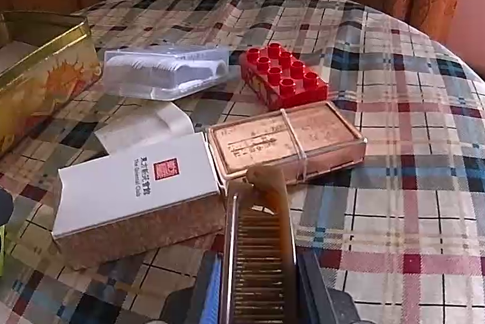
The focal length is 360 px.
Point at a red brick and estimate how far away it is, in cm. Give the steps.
Pixel: (284, 77)
Opposite edges: (263, 101), (299, 58)
Size in the image = sqrt((299 - 263)**2 + (101 - 58)**2) = 56 px
True size ~ 3.6 cm
Depth = focal length * true size / size in the image = 360 * 3.6 / 56 = 23.1 cm
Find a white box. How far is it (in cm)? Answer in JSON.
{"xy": [136, 198], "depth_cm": 14.1}
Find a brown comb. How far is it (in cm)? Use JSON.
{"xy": [260, 305], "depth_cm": 10.1}
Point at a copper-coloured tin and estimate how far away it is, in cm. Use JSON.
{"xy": [286, 137], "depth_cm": 17.2}
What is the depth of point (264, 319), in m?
0.097
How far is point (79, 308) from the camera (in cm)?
13.2
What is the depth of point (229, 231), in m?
0.119
